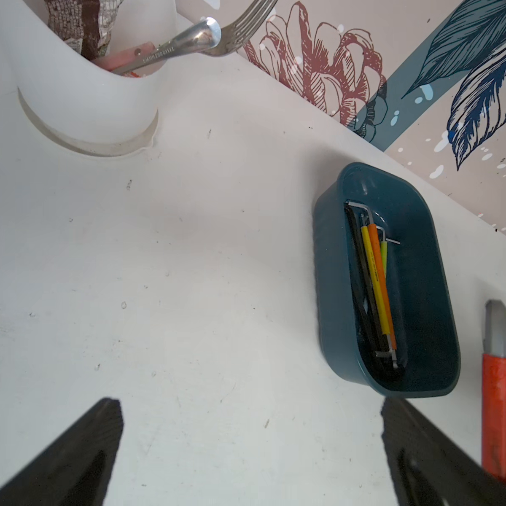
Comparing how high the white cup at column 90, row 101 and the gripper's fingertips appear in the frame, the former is higher.
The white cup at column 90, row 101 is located 8.5 in from the end effector's fingertips.
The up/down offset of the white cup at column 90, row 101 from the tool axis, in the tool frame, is 3.3 in up.
